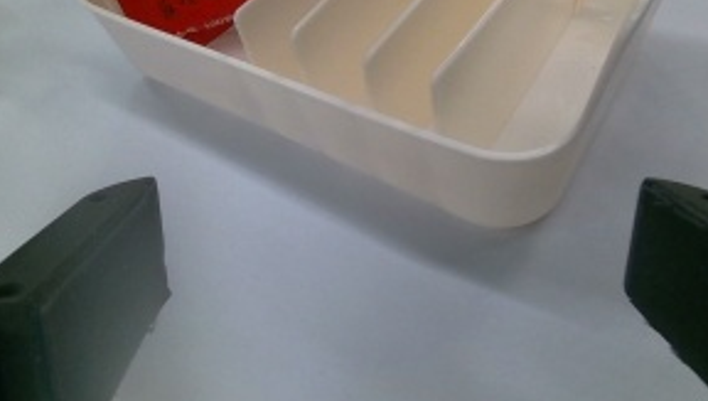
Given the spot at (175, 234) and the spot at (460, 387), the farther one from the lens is the spot at (175, 234).
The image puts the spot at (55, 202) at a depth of 22.4 cm.
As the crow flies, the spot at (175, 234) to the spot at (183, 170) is 3.1 cm.
